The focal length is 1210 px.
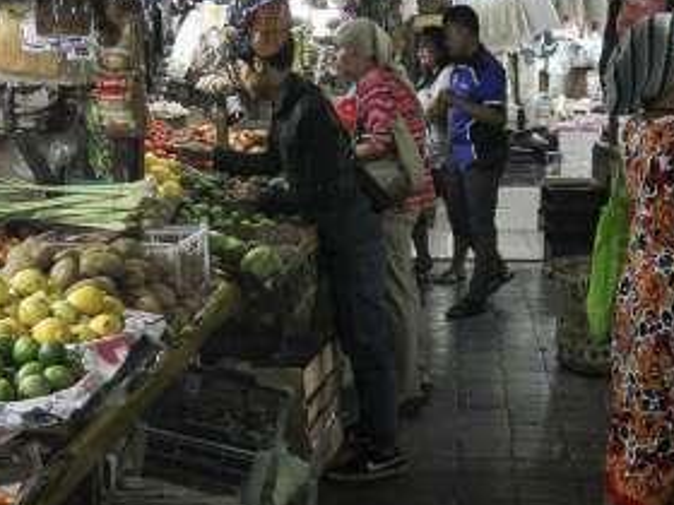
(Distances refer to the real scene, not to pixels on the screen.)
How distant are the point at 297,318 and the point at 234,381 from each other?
1.34m

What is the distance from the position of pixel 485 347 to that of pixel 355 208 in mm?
3017

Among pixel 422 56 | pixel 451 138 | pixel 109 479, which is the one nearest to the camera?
pixel 109 479

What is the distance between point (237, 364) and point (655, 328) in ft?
5.66

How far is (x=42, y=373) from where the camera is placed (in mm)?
2989

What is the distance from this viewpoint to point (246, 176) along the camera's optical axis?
7128 millimetres

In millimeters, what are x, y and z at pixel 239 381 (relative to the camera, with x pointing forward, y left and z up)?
(4799, 389, -513)

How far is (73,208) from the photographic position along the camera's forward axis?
205 inches

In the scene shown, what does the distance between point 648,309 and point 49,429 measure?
242 cm

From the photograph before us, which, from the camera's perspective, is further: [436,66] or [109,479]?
[436,66]

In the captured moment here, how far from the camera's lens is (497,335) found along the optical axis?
9.25m

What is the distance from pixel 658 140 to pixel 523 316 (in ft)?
18.7

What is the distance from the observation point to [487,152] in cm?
958

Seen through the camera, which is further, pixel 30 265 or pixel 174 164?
pixel 174 164

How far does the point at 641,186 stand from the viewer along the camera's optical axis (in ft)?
14.6

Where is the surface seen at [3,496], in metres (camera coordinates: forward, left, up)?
(2.58, 0.73, -0.54)

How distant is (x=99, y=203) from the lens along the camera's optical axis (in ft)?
17.2

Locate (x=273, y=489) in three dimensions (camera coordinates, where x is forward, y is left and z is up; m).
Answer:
(4.31, 0.23, -0.85)

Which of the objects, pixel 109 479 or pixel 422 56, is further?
pixel 422 56

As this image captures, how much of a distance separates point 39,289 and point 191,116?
6.53 m

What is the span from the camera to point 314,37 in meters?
12.3

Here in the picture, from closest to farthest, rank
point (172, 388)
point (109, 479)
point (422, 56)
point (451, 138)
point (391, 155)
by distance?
point (109, 479), point (172, 388), point (391, 155), point (451, 138), point (422, 56)

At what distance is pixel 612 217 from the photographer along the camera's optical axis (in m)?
5.24
